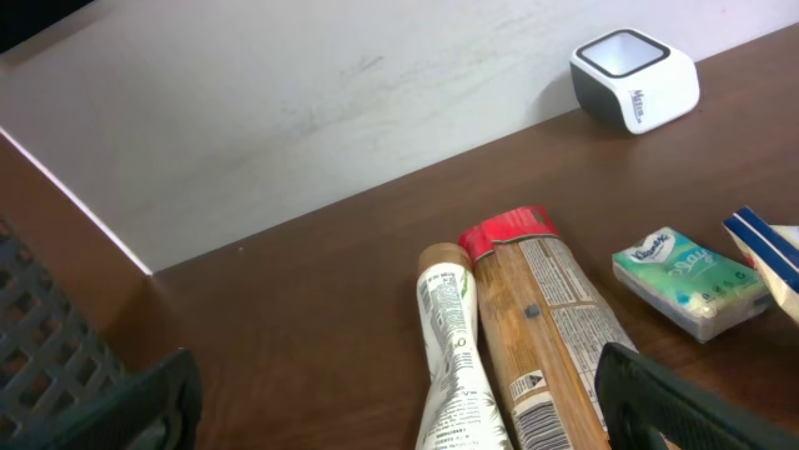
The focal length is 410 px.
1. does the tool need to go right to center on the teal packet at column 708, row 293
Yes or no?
yes
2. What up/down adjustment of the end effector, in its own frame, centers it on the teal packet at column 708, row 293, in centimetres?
The up/down move of the end effector in its own frame that lines it up with the teal packet at column 708, row 293 is 6.8cm down.
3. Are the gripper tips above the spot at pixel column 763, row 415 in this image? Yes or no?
Yes.
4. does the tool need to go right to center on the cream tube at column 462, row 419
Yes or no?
yes
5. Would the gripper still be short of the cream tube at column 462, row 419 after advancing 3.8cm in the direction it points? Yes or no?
yes
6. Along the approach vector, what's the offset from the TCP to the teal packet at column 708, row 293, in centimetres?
The approach-axis offset between the TCP and the teal packet at column 708, row 293 is 12.6cm.
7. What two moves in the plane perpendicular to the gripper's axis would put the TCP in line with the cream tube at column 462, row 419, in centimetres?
To line the gripper up with the cream tube at column 462, row 419 in its own frame, it should move 3.4cm right and 11.8cm down.
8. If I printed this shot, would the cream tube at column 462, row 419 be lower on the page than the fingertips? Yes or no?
Yes.
